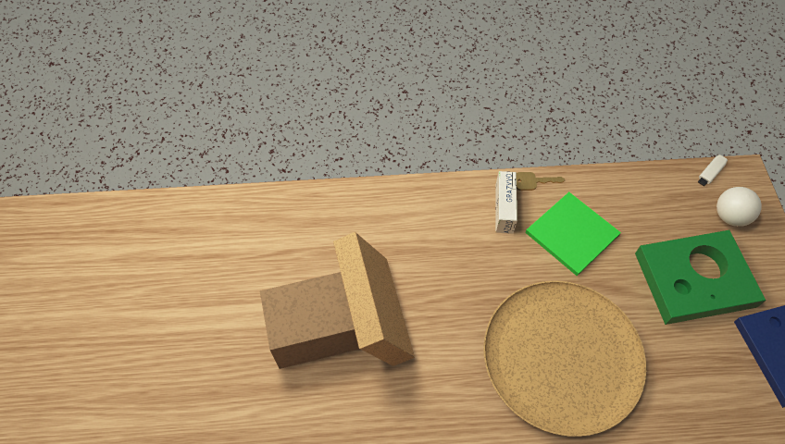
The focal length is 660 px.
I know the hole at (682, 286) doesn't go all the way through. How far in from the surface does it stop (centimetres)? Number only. 0.9
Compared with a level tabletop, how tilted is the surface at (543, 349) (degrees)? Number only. 0
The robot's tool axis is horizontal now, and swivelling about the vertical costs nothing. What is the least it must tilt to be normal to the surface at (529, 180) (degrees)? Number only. 90
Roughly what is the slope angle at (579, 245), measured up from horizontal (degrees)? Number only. 0
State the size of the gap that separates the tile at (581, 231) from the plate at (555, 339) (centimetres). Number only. 1.5
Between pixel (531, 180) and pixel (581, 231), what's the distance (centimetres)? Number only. 7.7
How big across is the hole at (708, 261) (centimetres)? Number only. 3.6
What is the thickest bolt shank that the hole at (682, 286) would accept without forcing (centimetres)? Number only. 1.6
